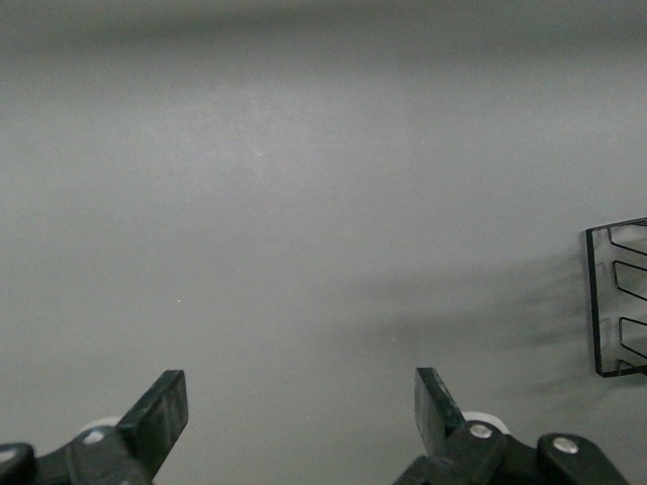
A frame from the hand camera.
Input: What depth would a depth sensor at the camera report for pixel (x=79, y=77), in mm? No need to be exact.
Output: Approximately 550 mm
Input: Distance of pixel (x=457, y=45) from camera < 1300 mm? True or false?
Output: True
Input: i need the depth for pixel (x=625, y=56)
I need it in mm. No need to be exact.
Output: Approximately 526 mm
Input: Measure pixel (x=445, y=380) to pixel (x=31, y=413), straight line. I need it in mm. No need to be exact.
Output: Approximately 658 mm
Input: Tell me how far it is between pixel (x=565, y=370) and pixel (x=79, y=77). I need it in mm. No need to be exact.
Output: Approximately 832 mm
Input: How far from pixel (x=201, y=246) is pixel (x=457, y=45), in mm? No need to be exact.
Output: Approximately 457 mm
Input: Pixel (x=31, y=413) — depth, in mm? No need to be exact.
Output: Approximately 625 mm
Input: Give me the depth of pixel (x=201, y=246). I need it in mm. No need to be exact.
Output: Approximately 579 mm
